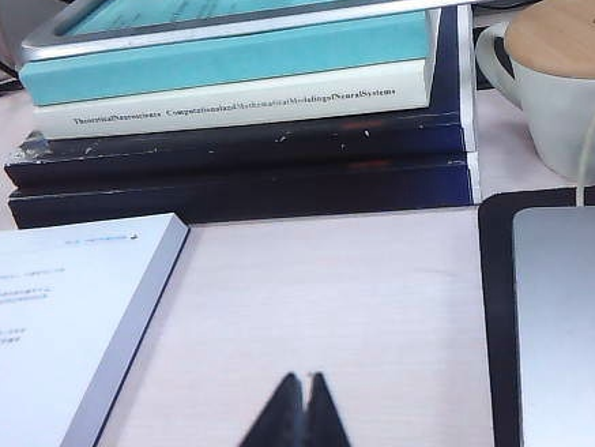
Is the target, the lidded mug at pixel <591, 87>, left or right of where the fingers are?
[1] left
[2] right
[2] right
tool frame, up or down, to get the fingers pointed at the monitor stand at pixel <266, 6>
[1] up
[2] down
[2] down
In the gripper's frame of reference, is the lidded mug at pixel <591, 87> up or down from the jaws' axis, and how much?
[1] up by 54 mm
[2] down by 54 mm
[2] down by 54 mm
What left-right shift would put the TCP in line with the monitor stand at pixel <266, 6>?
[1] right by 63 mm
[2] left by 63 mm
[2] left by 63 mm
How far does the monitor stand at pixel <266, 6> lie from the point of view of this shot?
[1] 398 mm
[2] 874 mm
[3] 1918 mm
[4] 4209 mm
[1] 398 mm
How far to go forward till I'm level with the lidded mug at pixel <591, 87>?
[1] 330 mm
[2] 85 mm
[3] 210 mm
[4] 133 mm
[3] 210 mm
